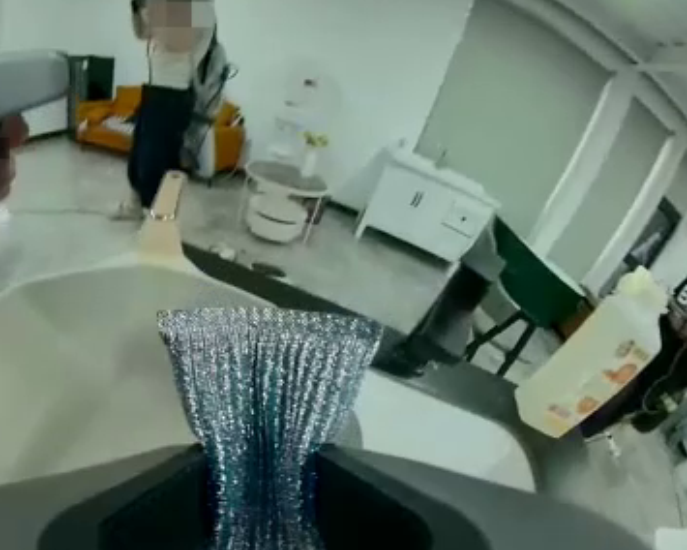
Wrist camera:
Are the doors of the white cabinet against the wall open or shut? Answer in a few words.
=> They are shut.
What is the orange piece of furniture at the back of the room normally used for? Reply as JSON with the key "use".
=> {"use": "sitting"}
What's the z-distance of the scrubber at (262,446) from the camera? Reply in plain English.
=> That's 0.080 meters.
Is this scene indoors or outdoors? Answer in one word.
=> Indoors
